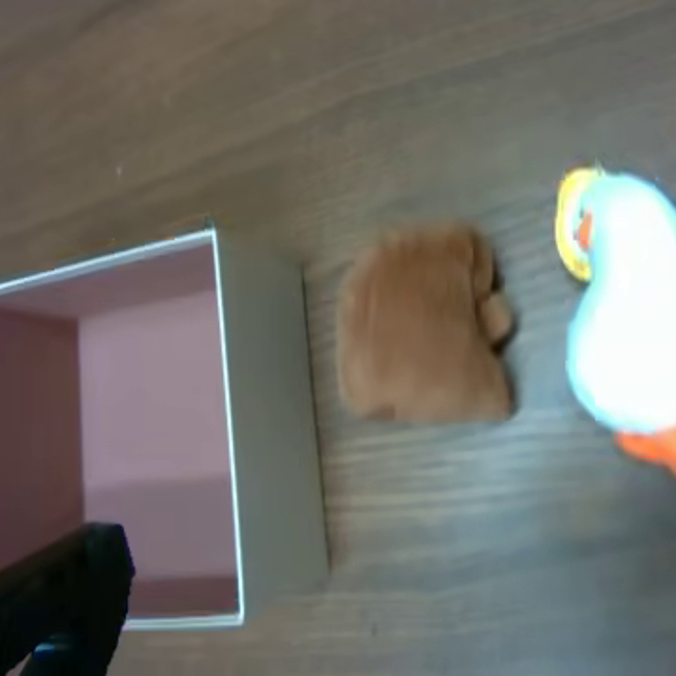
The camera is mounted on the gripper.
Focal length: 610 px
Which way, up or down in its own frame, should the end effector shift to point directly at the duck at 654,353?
down

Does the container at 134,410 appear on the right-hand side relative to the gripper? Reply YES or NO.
NO

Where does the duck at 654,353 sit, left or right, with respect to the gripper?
right

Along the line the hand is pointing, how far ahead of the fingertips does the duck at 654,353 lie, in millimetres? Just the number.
162

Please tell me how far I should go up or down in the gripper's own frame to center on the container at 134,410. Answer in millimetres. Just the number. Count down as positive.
150

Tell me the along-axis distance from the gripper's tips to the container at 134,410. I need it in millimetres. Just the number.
288

